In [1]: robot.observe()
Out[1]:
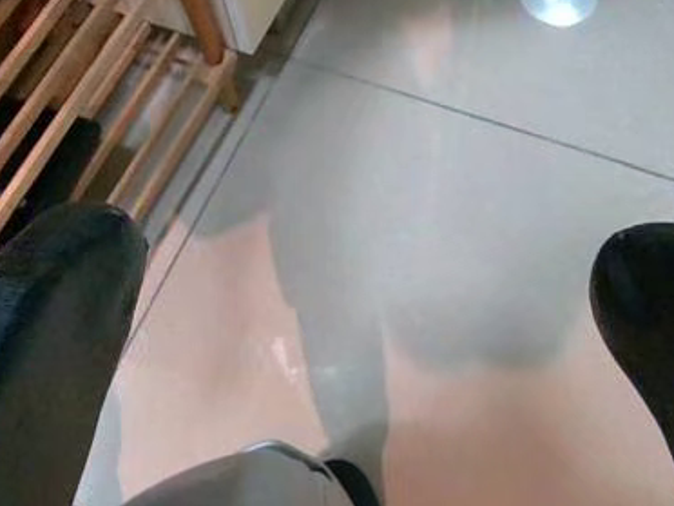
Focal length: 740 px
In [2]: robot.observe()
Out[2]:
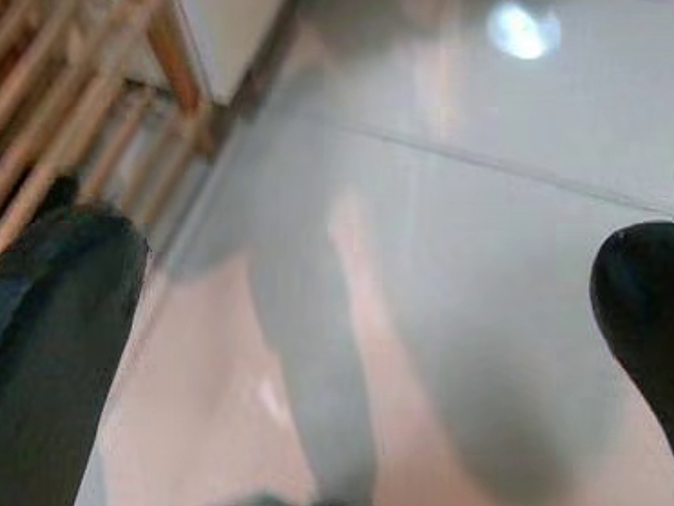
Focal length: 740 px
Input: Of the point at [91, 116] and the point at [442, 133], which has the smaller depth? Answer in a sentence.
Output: In the depth comparison of the point at [91, 116] and the point at [442, 133], the closer one is the point at [91, 116].
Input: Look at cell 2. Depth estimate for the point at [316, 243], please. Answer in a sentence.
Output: The camera sees the point at [316, 243] at a depth of 798 millimeters.
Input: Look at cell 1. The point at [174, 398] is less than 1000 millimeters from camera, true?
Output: yes
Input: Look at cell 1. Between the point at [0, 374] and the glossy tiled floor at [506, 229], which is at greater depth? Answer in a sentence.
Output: Between the point at [0, 374] and the glossy tiled floor at [506, 229], the one lying at greater depth is the glossy tiled floor at [506, 229].
